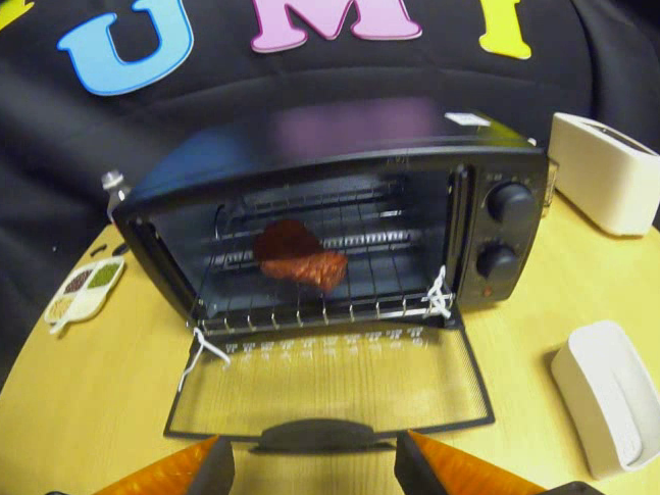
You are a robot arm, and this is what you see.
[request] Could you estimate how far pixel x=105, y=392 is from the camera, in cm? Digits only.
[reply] 29
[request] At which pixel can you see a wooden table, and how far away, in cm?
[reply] x=54, y=416, 27 centimeters
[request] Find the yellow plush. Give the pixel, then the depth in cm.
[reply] not in the image
